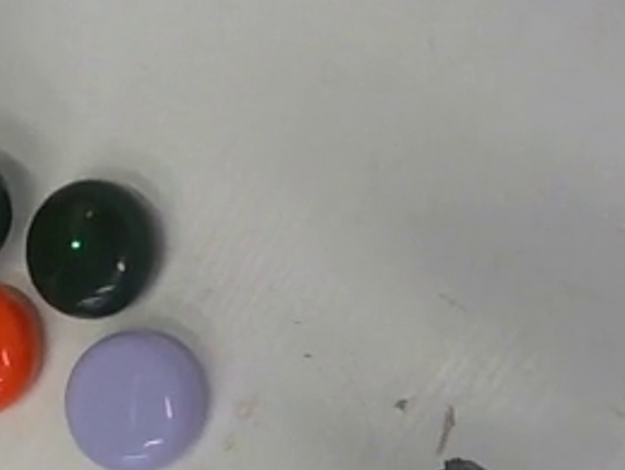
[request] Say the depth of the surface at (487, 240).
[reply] 305 mm.
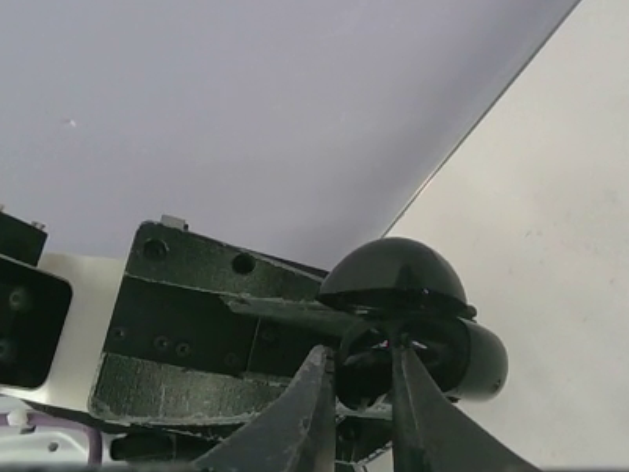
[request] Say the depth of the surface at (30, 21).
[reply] 558 mm.
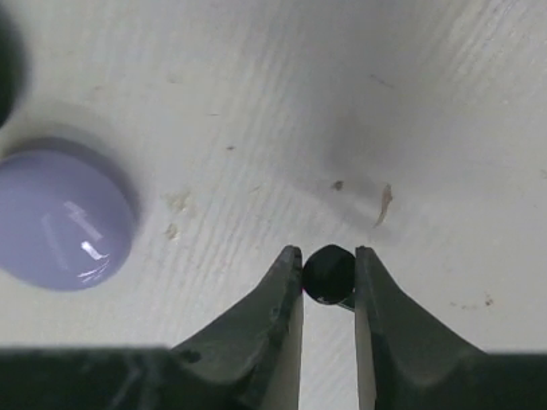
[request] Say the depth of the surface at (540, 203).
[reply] 159 mm.
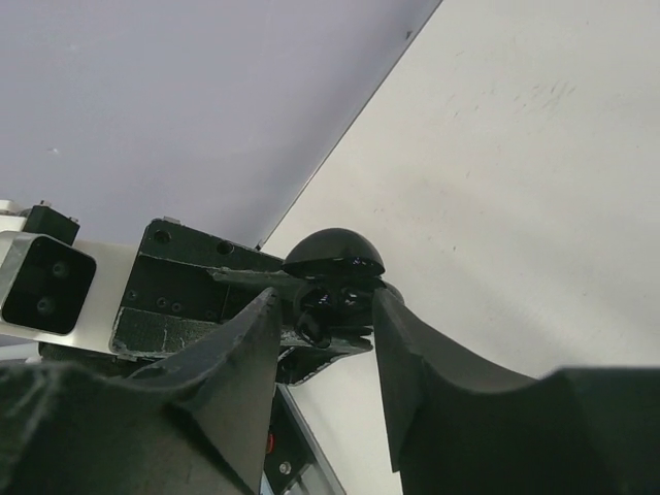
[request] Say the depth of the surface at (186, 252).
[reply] 205 mm.
